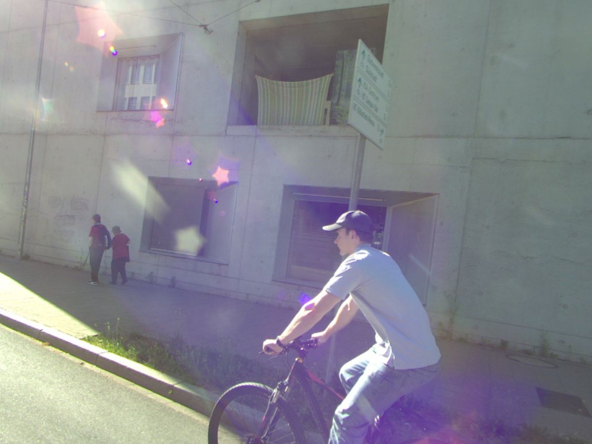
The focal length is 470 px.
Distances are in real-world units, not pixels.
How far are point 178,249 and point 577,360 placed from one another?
8.72 metres

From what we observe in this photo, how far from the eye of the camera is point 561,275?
8671 mm

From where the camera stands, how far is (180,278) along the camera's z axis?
11495 millimetres

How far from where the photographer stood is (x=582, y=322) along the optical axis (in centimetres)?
851

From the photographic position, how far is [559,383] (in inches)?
269

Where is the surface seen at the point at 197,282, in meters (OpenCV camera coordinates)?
(-2.46, 1.43, 11.29)

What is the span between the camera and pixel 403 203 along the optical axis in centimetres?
1003

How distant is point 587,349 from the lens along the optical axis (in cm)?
844

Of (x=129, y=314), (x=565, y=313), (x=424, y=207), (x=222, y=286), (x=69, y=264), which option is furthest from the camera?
(x=69, y=264)

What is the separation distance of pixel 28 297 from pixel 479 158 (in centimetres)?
875

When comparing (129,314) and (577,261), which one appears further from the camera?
(577,261)

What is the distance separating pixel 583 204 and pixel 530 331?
90.1 inches

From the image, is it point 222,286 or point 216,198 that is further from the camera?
point 216,198

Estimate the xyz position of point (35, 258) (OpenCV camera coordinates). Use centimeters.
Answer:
(-794, 107, 1343)

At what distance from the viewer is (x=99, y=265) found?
1061 centimetres

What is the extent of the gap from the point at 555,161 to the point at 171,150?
8.32m

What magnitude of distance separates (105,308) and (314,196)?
517cm

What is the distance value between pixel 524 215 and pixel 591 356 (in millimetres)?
2521

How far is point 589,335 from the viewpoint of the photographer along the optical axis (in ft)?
27.8

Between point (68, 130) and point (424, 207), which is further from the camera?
point (68, 130)

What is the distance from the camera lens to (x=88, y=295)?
8931 millimetres

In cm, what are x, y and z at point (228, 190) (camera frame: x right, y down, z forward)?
(-167, -73, 1131)

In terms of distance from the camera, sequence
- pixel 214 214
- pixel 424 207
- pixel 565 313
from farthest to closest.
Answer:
pixel 214 214, pixel 424 207, pixel 565 313
